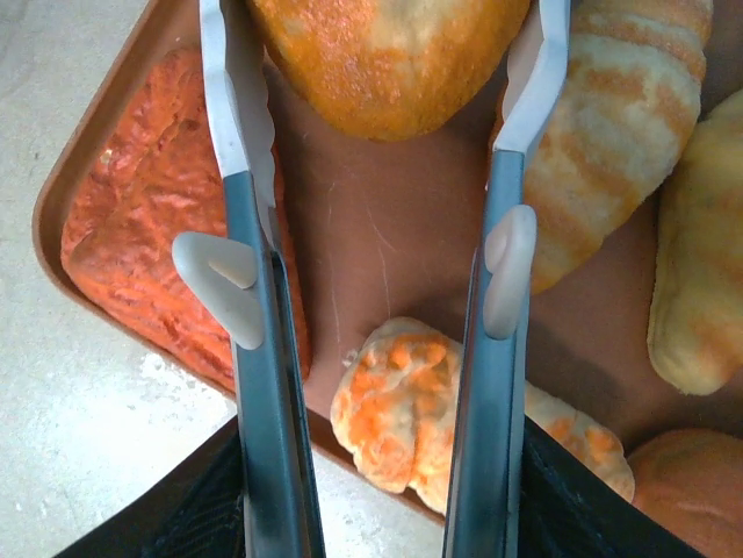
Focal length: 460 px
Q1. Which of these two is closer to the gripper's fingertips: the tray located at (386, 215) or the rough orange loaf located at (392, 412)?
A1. rough orange loaf

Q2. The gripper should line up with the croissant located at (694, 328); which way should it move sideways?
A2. right

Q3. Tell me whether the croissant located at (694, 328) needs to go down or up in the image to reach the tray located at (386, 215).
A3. up

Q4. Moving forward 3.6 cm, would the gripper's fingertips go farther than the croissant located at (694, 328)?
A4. No.

